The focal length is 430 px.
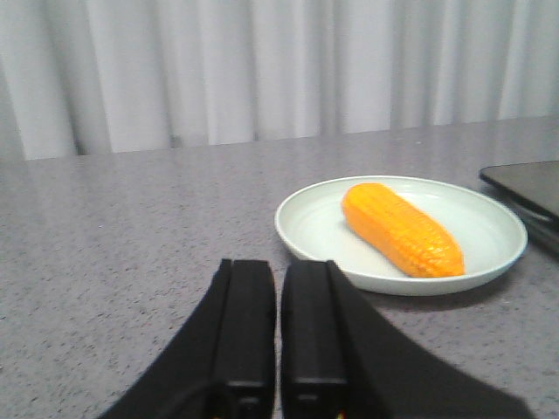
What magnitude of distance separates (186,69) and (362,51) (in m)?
0.282

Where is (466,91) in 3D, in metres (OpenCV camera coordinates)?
(0.324, -0.172, 0.748)

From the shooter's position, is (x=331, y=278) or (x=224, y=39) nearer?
(x=331, y=278)

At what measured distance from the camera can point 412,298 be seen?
0.968 ft

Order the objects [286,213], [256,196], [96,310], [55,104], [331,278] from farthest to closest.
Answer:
1. [55,104]
2. [256,196]
3. [286,213]
4. [96,310]
5. [331,278]

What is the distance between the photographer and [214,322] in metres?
0.083

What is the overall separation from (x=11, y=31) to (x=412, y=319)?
617 mm

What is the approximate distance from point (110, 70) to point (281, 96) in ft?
0.863

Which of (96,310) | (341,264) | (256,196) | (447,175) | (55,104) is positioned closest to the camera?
(96,310)

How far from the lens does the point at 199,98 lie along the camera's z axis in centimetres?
68.8

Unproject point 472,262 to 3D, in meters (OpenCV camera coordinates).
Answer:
(0.145, 0.054, 0.326)

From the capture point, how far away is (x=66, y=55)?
0.634 metres

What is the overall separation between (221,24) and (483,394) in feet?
2.141

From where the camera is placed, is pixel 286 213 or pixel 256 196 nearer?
pixel 286 213

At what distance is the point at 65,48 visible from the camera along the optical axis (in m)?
0.630

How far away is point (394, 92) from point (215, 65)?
30.6 cm

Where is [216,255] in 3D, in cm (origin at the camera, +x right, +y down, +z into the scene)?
(-5.4, 5.5, 36.3)

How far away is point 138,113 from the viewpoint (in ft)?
2.203

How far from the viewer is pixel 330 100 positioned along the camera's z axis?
29.05 inches

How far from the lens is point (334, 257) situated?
34.5cm

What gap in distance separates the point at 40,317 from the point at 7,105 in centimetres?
46.2

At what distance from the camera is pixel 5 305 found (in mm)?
309

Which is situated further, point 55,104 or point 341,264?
point 55,104
